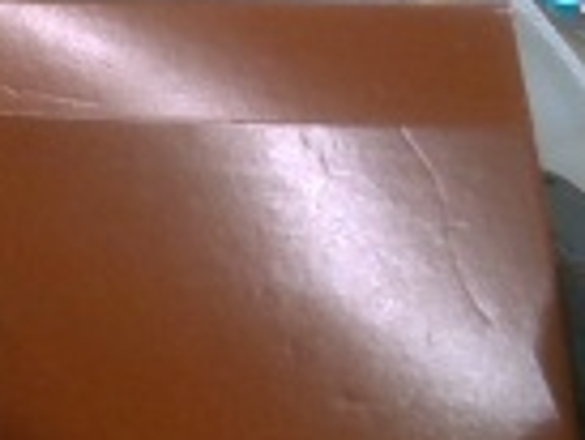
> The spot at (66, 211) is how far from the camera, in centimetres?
It's roughly 8.1cm from the lens.
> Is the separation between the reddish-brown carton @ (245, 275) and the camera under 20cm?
yes
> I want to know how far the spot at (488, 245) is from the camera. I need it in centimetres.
Its depth is about 8.7cm.
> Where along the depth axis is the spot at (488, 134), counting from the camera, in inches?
The camera is 3.5in from the spot at (488, 134).
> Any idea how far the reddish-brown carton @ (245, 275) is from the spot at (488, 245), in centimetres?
I get 2.2cm.
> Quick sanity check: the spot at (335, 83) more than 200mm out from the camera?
no
